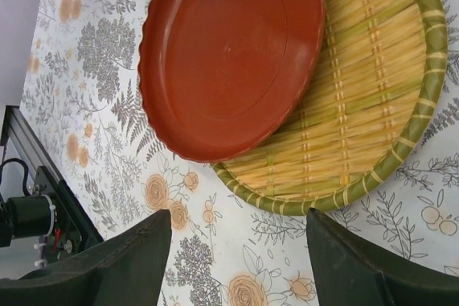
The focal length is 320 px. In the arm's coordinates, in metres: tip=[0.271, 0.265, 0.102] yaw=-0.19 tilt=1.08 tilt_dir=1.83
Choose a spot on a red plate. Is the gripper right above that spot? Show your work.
Red plate: at (229, 47)
Spot straight below the gripper: (303, 210)
Error right in the image ~ -0.056 m
Error up in the image ~ 0.118 m
Image right, in the arm's axes = (cos(yaw), sin(yaw)) = (cos(-0.19), sin(-0.19)) = (0.982, -0.189)
Image up, in the arm's axes = (-sin(yaw), cos(yaw)) = (0.189, 0.982)
Move = error right * image right + error up * image up = -0.056 * (0.982, -0.189) + 0.118 * (0.189, 0.982) = (-0.033, 0.126) m
Target = tip + move = (0.271, 0.265) + (-0.033, 0.126) = (0.238, 0.391) m
Length of the move = sqrt((-0.033)**2 + 0.126**2) = 0.130 m
Lined up (within 0.02 m)? 0.130 >= 0.02, so no
